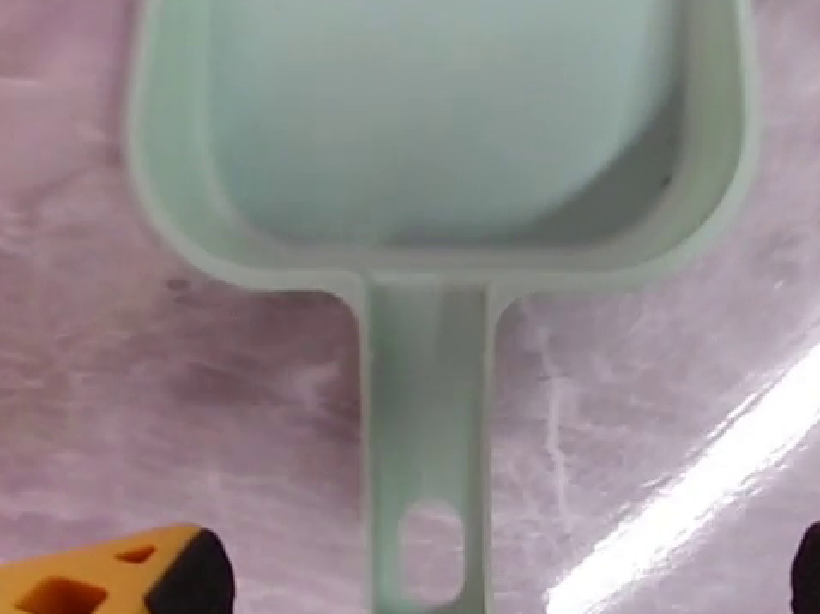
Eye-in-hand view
How much should the claw move across and up or down to aim at the green dustpan at (x=441, y=86)?
Options: left 0.020 meters, then down 0.032 meters | right 0.020 meters, then up 0.032 meters | left 0.020 meters, then up 0.032 meters | right 0.020 meters, then down 0.032 meters
Answer: left 0.020 meters, then up 0.032 meters
Please estimate how far the green dustpan at (x=441, y=86) lies ahead of the gripper tips along its pointing axis.
Options: 0.217 meters | 0.863 meters | 0.432 meters | 0.108 meters
Answer: 0.108 meters
